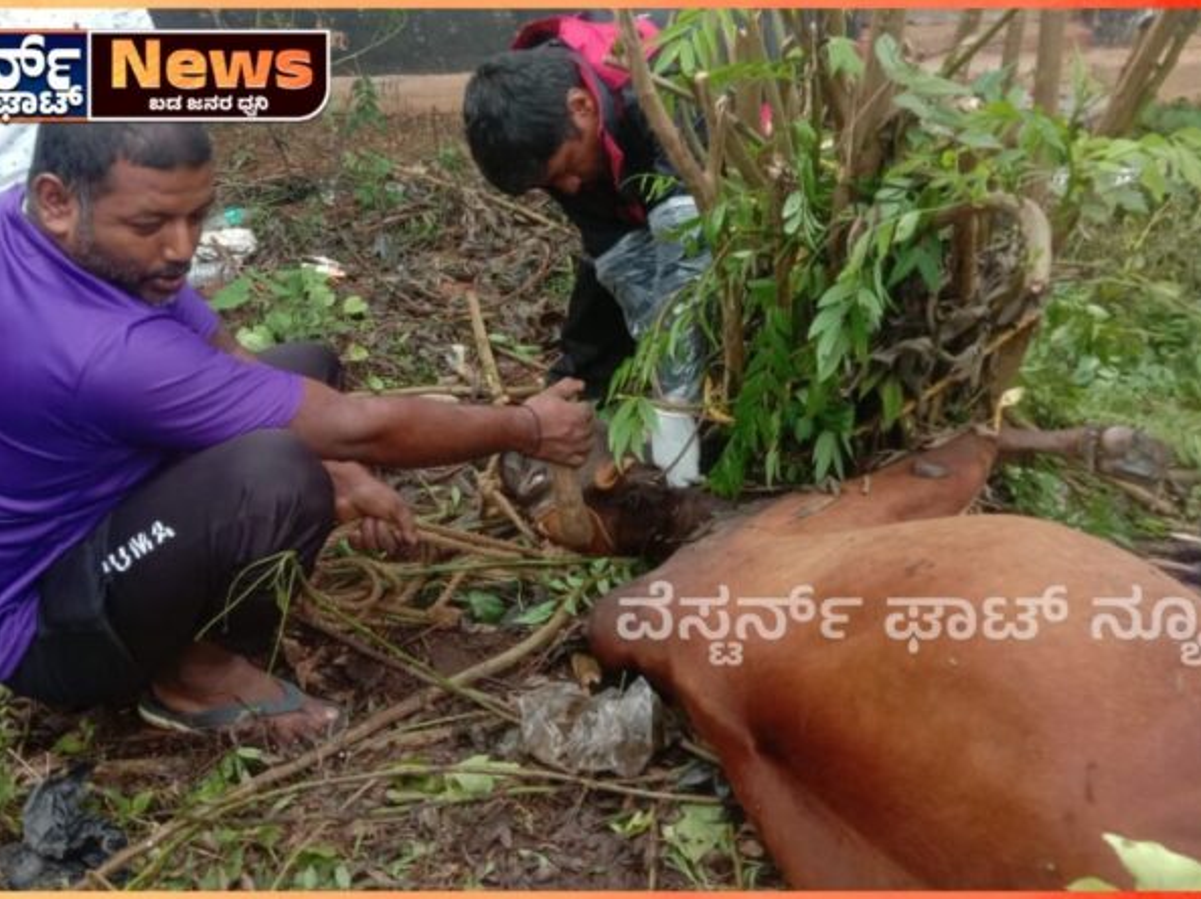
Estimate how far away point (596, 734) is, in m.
2.334
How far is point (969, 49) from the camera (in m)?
2.221
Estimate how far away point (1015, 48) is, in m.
2.289
